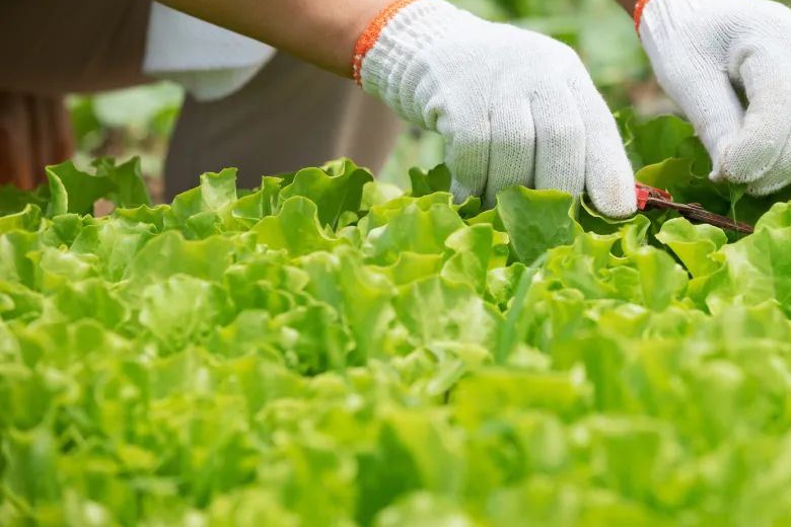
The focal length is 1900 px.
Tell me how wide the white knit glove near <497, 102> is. Just about 105 millimeters.
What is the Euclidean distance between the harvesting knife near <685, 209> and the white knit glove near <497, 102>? approx 132 millimeters
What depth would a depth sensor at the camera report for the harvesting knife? 1122 millimeters.
